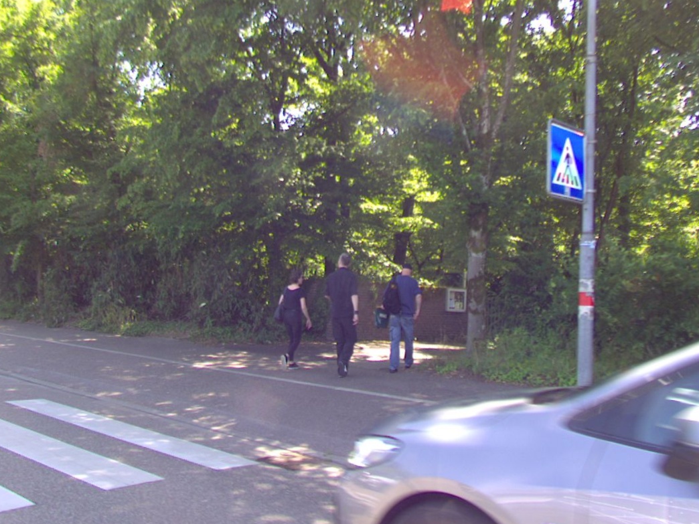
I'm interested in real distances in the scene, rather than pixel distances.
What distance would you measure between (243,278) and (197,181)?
2.75 m

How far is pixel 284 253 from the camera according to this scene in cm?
1662

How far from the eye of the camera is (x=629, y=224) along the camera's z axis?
29.0 m

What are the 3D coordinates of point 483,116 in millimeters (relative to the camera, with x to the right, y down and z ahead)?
(2272, -2393, 11386)

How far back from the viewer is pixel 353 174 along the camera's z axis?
15.3 m

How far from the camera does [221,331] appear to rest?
15328 mm

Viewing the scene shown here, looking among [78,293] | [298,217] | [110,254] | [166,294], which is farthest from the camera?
[78,293]

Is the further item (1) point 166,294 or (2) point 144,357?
(1) point 166,294

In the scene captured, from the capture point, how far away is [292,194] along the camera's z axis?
1434cm

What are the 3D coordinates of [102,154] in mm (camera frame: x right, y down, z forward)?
(-7281, -3099, 19433)

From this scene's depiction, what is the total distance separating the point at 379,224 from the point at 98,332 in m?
8.05

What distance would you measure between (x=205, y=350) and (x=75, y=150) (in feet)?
27.0

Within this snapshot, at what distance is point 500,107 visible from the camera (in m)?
11.3

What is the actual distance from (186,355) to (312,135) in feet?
20.0

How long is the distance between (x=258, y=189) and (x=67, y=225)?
8.39 meters

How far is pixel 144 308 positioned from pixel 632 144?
17.2 m

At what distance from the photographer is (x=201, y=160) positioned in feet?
47.0

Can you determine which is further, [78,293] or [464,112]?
[78,293]

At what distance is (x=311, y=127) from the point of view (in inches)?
616

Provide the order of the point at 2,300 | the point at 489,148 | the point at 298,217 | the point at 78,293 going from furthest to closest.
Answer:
the point at 2,300, the point at 78,293, the point at 298,217, the point at 489,148

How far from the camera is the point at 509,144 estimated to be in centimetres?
1263

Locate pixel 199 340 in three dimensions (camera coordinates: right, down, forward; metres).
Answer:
(-3.30, 1.70, 14.65)

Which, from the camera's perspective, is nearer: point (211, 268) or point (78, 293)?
point (211, 268)
